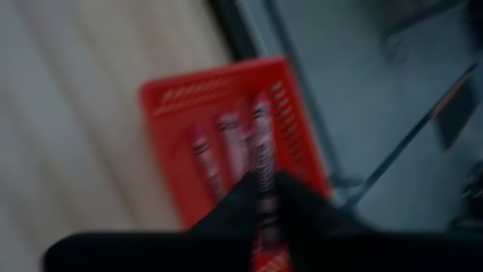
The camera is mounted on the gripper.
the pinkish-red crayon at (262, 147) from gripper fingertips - 0.014 m
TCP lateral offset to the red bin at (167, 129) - left 0.071 m
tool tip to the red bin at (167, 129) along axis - 0.087 m
